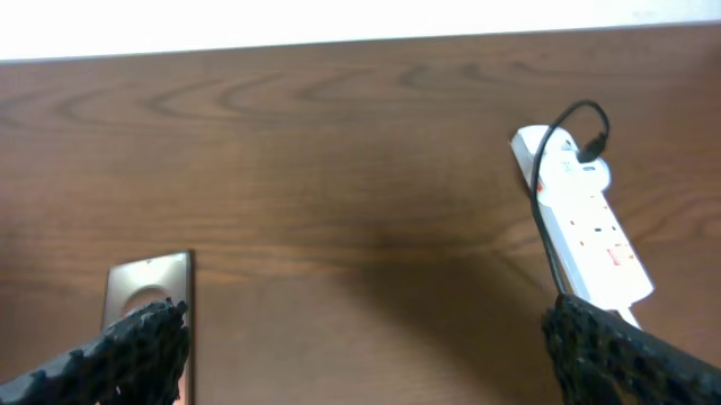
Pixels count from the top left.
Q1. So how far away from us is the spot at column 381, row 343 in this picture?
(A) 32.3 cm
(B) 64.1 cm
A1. A

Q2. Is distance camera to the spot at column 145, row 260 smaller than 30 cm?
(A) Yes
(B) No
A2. B

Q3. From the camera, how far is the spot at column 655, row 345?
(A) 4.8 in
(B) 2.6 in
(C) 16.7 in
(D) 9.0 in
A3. B

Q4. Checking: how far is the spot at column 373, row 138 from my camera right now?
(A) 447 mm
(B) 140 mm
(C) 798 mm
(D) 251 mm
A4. A

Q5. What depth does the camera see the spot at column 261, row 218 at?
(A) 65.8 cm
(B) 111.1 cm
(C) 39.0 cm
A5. C

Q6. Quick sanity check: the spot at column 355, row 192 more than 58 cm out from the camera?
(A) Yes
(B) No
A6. B

